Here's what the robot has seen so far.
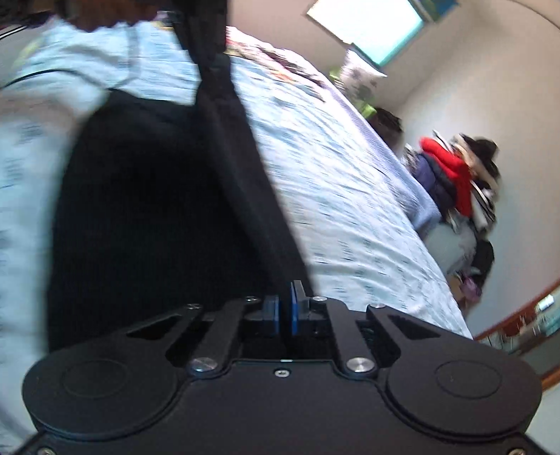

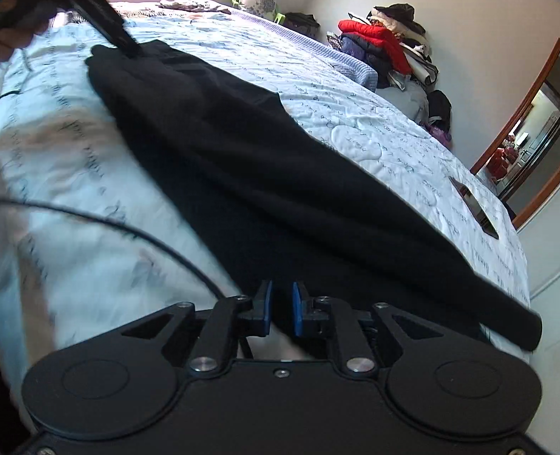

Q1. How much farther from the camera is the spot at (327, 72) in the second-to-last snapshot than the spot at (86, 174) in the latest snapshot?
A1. 2.062 m

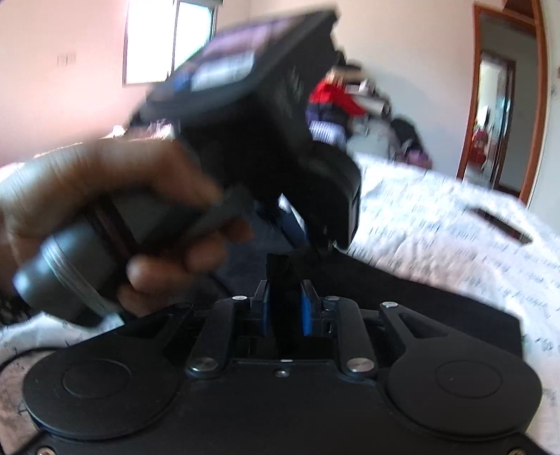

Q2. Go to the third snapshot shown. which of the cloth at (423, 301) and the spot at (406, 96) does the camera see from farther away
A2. The spot at (406, 96)

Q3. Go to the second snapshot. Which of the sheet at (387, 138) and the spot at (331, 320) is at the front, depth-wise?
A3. The spot at (331, 320)

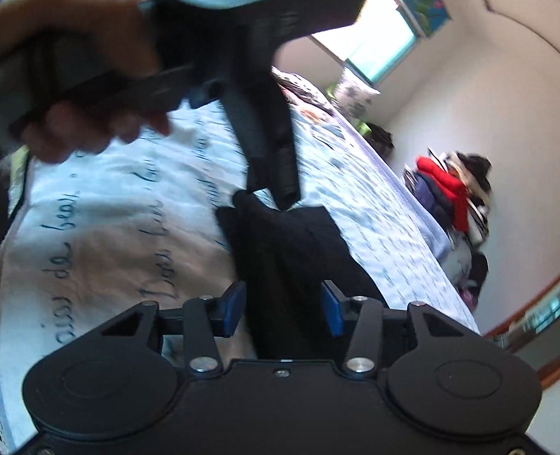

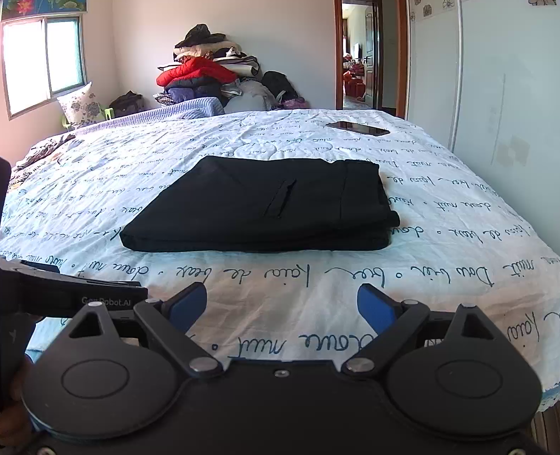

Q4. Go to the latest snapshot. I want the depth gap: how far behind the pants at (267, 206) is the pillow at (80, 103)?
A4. Approximately 1.550 m

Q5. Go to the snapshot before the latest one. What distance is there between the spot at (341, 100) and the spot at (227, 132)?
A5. Approximately 2.252 m

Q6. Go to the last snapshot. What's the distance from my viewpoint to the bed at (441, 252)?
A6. Approximately 0.213 m

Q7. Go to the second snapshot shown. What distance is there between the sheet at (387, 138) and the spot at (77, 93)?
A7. Approximately 0.511 m

